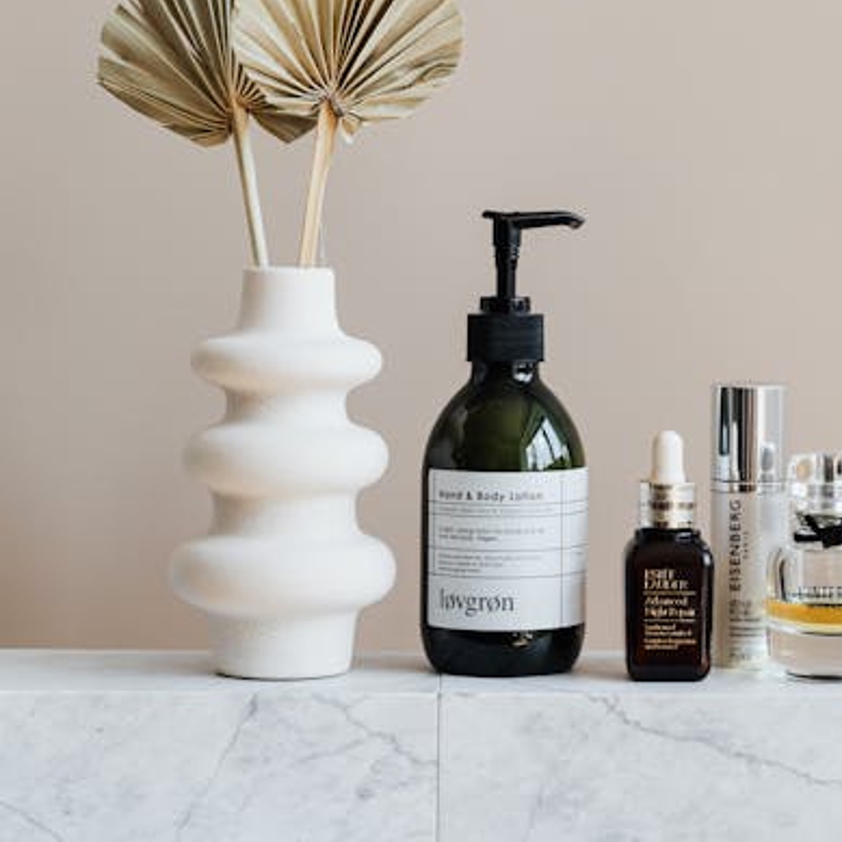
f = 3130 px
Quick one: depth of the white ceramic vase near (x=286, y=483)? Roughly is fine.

It's about 1.3 meters away.

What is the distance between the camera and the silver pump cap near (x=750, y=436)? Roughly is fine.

It's roughly 1.3 meters from the lens.

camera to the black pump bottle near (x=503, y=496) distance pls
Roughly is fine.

Its depth is about 1.3 meters.

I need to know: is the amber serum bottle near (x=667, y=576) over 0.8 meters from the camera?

yes

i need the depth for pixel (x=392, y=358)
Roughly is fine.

I'd say 1.4 meters.

